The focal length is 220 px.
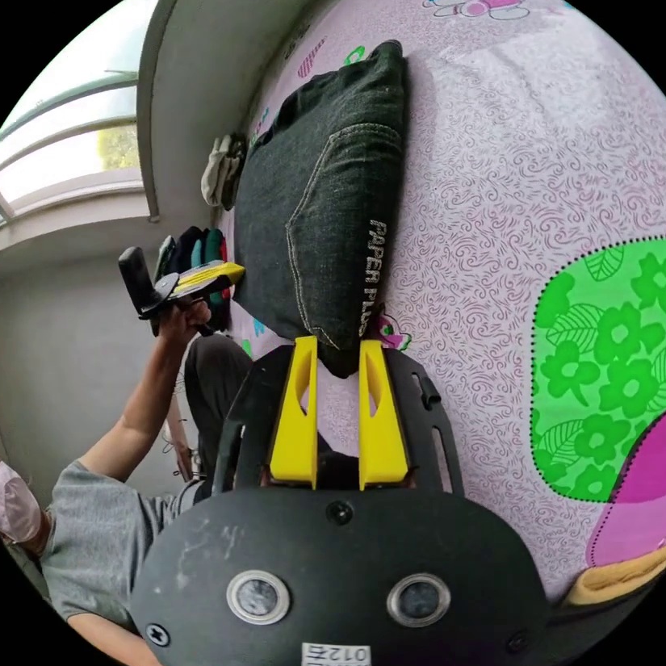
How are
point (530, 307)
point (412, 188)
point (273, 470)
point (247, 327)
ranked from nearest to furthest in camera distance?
point (273, 470) → point (530, 307) → point (412, 188) → point (247, 327)

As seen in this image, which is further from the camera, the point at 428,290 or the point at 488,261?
the point at 428,290

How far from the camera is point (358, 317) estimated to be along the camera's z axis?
15.0 centimetres

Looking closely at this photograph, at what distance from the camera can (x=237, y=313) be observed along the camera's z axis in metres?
0.72

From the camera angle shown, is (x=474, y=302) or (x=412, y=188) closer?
(x=474, y=302)

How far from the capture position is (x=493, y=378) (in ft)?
0.34

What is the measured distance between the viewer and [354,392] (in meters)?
0.21

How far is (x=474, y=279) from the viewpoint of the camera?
110mm

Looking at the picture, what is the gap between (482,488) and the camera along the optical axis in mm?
105

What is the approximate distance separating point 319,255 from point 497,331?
0.12m

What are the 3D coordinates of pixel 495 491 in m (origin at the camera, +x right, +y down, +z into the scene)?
(0.102, 0.100, 0.098)

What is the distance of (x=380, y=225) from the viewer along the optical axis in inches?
5.38

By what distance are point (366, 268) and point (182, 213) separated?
5.454 ft

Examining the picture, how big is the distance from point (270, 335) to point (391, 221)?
1.122ft

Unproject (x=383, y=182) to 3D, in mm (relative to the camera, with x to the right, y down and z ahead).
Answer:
(32, -100, 127)

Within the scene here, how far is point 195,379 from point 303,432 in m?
0.45

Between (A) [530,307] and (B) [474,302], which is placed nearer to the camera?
(A) [530,307]

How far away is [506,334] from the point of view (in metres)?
0.10

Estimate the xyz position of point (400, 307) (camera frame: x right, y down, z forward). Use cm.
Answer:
(4.9, -1.8, 15.7)

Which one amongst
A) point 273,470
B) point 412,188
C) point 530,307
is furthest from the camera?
point 412,188

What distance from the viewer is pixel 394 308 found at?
162mm

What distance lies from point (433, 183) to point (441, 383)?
0.13m

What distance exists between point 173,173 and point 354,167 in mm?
1313
